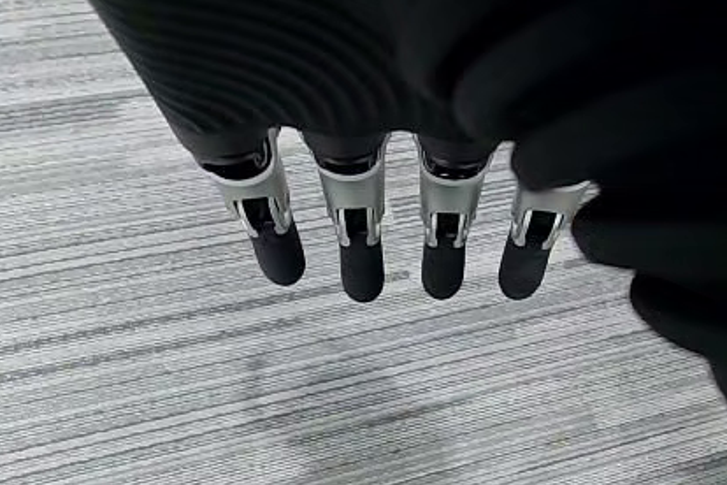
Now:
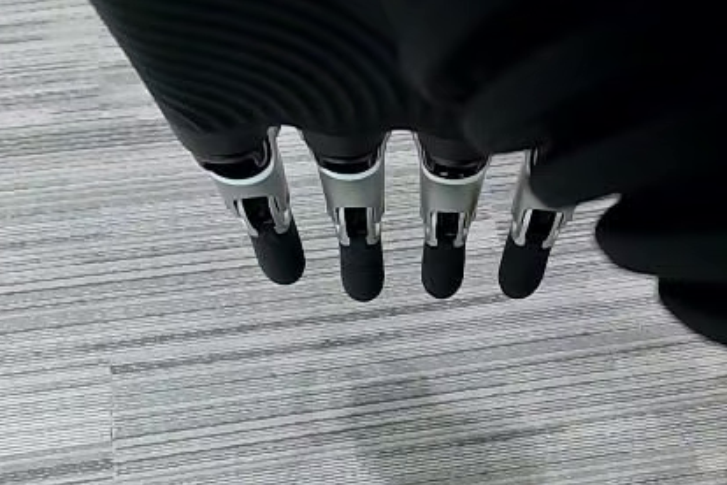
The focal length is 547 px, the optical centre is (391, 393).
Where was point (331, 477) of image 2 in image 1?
[238, 472]
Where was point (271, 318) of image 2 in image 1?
[159, 313]
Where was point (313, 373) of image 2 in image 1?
[211, 366]
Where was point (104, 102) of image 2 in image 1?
out of view
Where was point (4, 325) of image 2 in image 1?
out of view
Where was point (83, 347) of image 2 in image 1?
out of view
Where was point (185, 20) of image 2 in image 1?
on the gripper
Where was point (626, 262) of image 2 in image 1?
on the gripper
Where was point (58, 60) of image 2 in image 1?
out of view
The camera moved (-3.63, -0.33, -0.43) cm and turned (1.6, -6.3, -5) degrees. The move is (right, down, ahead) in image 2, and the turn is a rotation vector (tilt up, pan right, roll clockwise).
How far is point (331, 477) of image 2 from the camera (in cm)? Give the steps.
Match in image 1: (238, 472)
Lens distortion: small
Corrected for the turn = (238, 472) rotated by (-1.6, 6.3, 5) degrees = (294, 475)
Disparity in x = 294 − 331 = -37 px
Pixels from centre = 294 − 391 = -97 px
Depth = (focal length × move right − pixels from centre × move ahead) / disparity = (547 × (-3.63) − (-97) × (-0.43)) / (-37) = (-1985.61 − 41.71) / (-37) = -2027.32 / (-37) = 54.8 cm
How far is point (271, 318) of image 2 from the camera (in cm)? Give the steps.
Match in image 1: (159, 313)
Lens distortion: small
Corrected for the turn = (159, 313) rotated by (-1.6, 6.3, 5) degrees = (235, 315)
Disparity in x = 235 − 271 = -36 px
Pixels from centre = 235 − 391 = -156 px
Depth = (focal length × move right − pixels from centre × move ahead) / disparity = (547 × (-3.63) − (-156) × (-0.43)) / (-36) = (-1985.61 − 67.08) / (-36) = -2052.69 / (-36) = 57.0 cm
